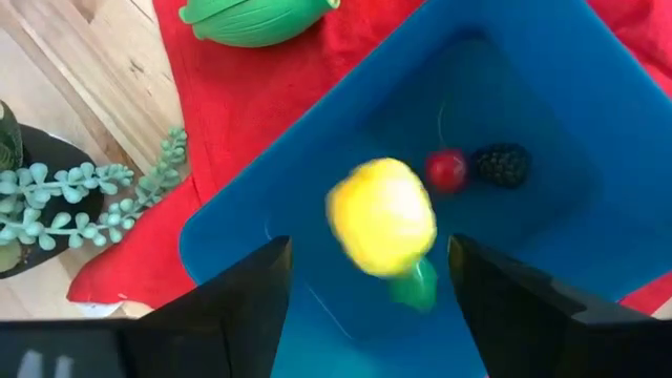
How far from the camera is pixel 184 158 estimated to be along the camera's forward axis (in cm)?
22.5

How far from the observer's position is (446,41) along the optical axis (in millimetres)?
171

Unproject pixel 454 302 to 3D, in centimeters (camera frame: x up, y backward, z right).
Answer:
(-6.4, -19.2, 6.3)

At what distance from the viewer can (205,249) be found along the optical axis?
0.527 ft

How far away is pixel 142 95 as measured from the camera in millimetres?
234

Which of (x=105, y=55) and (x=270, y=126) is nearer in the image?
(x=270, y=126)

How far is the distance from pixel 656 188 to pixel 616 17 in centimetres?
8.4

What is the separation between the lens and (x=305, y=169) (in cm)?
19.8

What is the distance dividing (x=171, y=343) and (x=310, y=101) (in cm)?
16.9

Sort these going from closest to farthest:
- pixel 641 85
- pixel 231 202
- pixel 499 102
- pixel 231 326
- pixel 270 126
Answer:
1. pixel 231 326
2. pixel 641 85
3. pixel 231 202
4. pixel 499 102
5. pixel 270 126

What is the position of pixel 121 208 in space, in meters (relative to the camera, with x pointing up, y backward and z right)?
(-0.012, -0.224, -0.147)

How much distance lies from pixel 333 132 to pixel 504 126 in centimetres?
9.0

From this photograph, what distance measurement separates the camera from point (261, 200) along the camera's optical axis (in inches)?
7.63

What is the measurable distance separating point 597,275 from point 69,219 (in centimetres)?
27.6

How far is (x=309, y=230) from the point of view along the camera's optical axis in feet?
0.688

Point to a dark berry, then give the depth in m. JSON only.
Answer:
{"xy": [504, 164], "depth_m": 0.168}

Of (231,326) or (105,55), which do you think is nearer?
(231,326)

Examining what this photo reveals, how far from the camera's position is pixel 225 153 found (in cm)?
21.5
